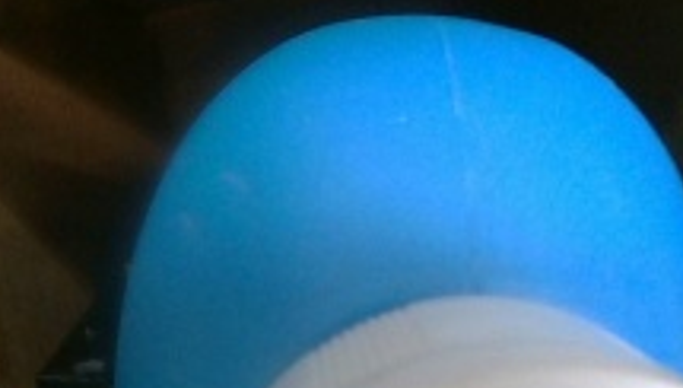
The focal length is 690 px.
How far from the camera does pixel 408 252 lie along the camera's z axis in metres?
0.077

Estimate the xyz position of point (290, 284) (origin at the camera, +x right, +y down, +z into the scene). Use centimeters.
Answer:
(-0.6, 1.0, 7.7)

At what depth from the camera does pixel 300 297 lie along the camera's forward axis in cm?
7.7

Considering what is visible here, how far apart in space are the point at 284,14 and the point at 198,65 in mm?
28

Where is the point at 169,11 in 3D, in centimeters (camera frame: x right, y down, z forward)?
(-4.8, -5.0, 19.3)

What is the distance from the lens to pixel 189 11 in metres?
0.195

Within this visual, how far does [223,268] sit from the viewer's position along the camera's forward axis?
0.078 m

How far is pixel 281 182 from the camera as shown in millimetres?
78

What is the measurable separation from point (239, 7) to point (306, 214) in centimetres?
13.5

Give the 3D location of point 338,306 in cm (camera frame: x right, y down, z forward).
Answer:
(0.0, 1.3, 7.6)

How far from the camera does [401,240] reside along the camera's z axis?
77 mm

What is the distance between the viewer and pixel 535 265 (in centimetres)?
7.9

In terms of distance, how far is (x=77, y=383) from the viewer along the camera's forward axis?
8.6 centimetres

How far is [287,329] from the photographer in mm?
76
